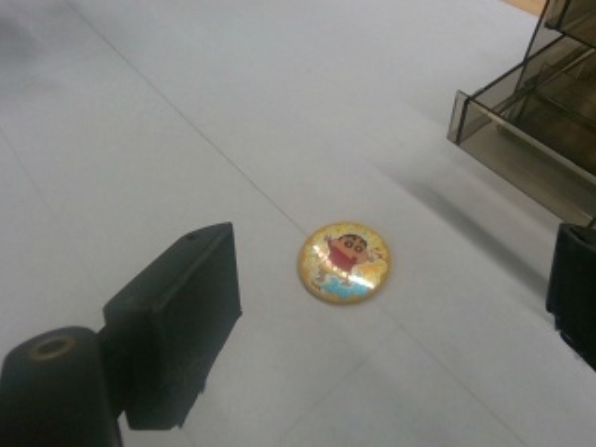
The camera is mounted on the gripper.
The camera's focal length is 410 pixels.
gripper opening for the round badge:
1.7 inches
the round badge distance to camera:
7.6 inches
